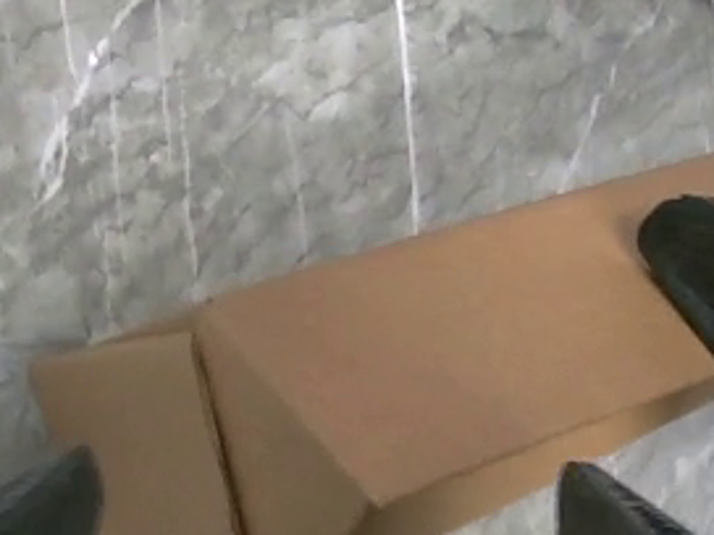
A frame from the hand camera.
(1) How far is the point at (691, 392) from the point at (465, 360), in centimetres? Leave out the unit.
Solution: 4.4
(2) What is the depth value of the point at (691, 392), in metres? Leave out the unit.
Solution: 0.186
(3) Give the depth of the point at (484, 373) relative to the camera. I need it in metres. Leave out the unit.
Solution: 0.174
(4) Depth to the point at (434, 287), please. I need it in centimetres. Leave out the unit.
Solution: 18.8
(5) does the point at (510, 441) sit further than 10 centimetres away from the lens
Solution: Yes
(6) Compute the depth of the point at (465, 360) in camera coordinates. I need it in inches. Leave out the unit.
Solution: 6.9
